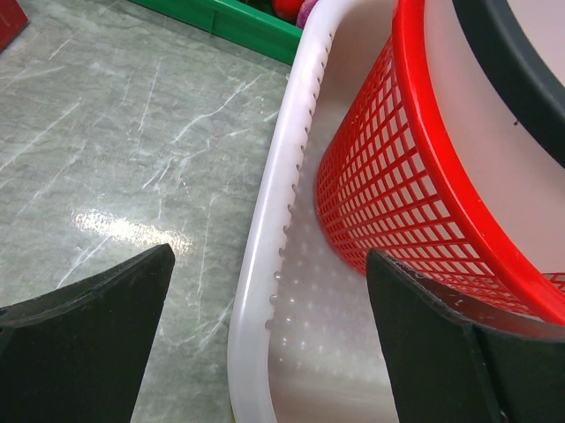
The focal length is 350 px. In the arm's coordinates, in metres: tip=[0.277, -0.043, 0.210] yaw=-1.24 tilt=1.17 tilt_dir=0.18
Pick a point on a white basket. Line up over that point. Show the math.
White basket: pixel (322, 374)
Going straight down, the gripper lands at: (255, 260)
Offset right in the picture ≈ 0.105 m
Offset up in the picture ≈ -0.082 m
Picture right, in the arm's axes = (cos(yaw), sin(yaw)) = (cos(-1.24), sin(-1.24)) = (0.325, -0.946)
Picture up, in the arm's axes = (-sin(yaw), cos(yaw)) = (0.946, 0.325)
Move = offset right × picture right + offset up × picture up = 0.105 × (0.325, -0.946) + (-0.082) × (0.946, 0.325) = (-0.043, -0.126) m
Goal = tip + move = (0.277, -0.043) + (-0.043, -0.126) = (0.234, -0.169) m
Length of the move = √((-0.043)² + (-0.126)²) = 0.133 m
Already lined up (within 0.02 m)? 0.133 ≥ 0.02, so no
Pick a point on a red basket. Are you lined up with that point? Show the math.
Red basket: pixel (397, 129)
Going straight down, the gripper lands at: (255, 260)
Offset right in the picture ≈ 0.053 m
Offset up in the picture ≈ 0.057 m
Picture right, in the arm's axes = (cos(yaw), sin(yaw)) = (cos(-1.24), sin(-1.24)) = (0.325, -0.946)
Picture up, in the arm's axes = (-sin(yaw), cos(yaw)) = (0.946, 0.325)
Move = offset right × picture right + offset up × picture up = 0.053 × (0.325, -0.946) + 0.057 × (0.946, 0.325) = (0.071, -0.032) m
Goal = tip + move = (0.277, -0.043) + (0.071, -0.032) = (0.348, -0.075) m
Length of the move = √(0.071² + (-0.032)²) = 0.078 m
Lined up (within 0.02 m)? 0.078 ≥ 0.02, so no
